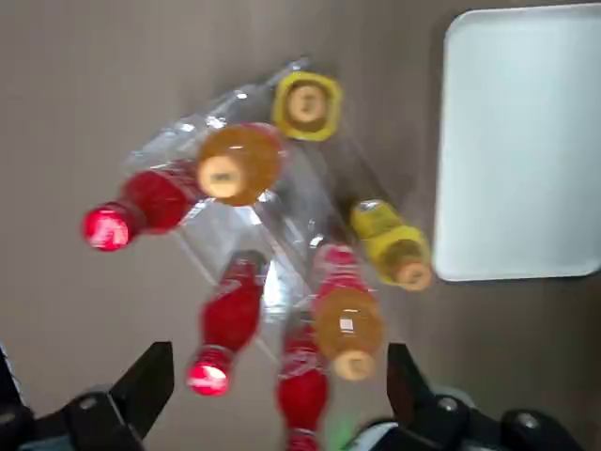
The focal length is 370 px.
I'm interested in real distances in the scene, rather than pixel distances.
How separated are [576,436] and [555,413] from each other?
6.6 centimetres

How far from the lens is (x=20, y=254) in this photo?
57.6 cm

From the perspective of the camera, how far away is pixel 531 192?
0.537 m

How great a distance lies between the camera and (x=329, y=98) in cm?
33.5

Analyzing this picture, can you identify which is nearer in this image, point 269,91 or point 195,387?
point 195,387

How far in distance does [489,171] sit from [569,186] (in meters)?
0.123

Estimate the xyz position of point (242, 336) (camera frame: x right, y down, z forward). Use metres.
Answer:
(-0.050, 0.089, 0.307)

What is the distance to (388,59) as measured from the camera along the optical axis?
49.1 cm

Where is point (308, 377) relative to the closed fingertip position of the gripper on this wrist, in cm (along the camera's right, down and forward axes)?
(1.4, 8.9, 19.1)

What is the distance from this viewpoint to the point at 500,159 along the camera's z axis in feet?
1.721

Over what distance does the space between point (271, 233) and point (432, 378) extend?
37.7cm

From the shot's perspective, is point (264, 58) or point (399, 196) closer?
point (264, 58)

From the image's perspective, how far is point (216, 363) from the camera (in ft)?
0.856

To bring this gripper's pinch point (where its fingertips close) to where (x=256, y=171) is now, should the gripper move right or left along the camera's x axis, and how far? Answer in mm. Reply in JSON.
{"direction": "left", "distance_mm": 24}

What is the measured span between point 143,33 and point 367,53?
303 millimetres

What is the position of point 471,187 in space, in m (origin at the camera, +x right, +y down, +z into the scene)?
(0.251, -0.064, 0.537)

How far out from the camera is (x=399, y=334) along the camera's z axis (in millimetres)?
606

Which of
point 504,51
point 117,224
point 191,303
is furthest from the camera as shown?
point 191,303

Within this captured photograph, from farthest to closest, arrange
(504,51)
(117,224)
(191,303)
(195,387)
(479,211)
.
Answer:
(191,303), (479,211), (504,51), (195,387), (117,224)

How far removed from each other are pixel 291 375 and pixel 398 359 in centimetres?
25.4

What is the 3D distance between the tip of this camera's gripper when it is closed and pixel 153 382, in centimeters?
5.4

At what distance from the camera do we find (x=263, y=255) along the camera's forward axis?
56.9 centimetres

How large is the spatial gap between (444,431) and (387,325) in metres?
0.539

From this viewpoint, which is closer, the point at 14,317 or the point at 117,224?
the point at 117,224

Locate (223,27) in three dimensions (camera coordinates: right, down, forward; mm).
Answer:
(-106, -271, 483)

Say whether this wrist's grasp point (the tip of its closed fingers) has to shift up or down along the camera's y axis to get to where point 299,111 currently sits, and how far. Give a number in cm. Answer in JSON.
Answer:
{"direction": "up", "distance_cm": 15.9}

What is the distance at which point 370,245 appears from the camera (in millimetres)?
428
